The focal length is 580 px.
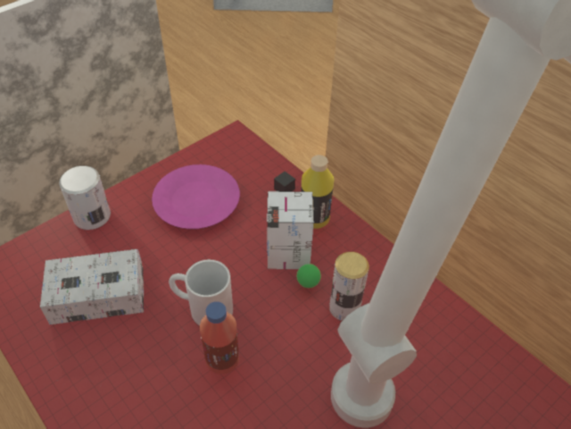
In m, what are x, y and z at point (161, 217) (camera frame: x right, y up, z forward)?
(-0.245, -0.006, 1.142)

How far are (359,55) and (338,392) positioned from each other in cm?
85.0

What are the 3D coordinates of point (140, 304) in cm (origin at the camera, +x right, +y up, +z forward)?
(-25.0, -15.5, 99.8)

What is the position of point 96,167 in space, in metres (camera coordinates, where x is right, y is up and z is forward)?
(-0.523, 0.130, 1.598)

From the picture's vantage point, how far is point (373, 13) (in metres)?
1.32

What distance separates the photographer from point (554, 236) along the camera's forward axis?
1.25 meters

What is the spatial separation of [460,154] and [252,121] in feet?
6.24

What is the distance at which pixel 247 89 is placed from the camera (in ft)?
8.28

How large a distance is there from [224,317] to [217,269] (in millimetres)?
149

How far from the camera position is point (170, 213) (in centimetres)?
115.8

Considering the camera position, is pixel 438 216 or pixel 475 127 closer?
pixel 475 127

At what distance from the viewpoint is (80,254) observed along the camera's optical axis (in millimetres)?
1099

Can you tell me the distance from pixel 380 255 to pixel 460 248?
0.46 meters

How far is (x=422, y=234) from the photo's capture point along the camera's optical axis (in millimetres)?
610

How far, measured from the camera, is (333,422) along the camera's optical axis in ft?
2.94

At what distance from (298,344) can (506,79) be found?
2.040 feet

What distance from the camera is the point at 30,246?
1109mm

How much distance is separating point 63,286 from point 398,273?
1.970ft

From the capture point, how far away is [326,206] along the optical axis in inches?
43.91
